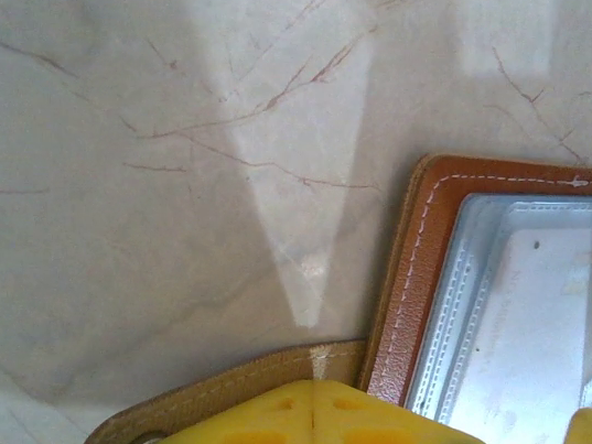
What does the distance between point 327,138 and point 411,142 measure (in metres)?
0.017

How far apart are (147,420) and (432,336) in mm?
58

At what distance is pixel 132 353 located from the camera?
0.240 ft

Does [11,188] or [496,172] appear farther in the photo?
[496,172]

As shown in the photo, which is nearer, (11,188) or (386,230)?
(11,188)

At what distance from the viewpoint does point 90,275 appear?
6.6cm

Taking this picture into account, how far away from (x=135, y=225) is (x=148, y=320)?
0.017 m

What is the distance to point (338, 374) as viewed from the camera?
9.0 centimetres

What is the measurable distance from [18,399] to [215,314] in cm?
3.3

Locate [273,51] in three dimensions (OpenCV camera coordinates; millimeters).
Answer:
(-3, -25, 65)

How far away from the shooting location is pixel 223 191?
0.227 ft

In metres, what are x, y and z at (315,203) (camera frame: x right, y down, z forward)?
(0.004, -0.003, 0.077)

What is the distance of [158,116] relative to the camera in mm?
62

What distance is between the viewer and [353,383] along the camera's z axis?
0.304ft

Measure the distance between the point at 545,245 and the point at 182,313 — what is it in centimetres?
7.4

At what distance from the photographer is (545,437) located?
4.68 inches

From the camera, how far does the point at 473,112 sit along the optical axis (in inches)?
3.25

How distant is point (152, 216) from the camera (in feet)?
0.218

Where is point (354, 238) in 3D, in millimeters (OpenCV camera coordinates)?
(11, 3, 82)

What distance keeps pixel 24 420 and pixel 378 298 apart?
6.7 cm
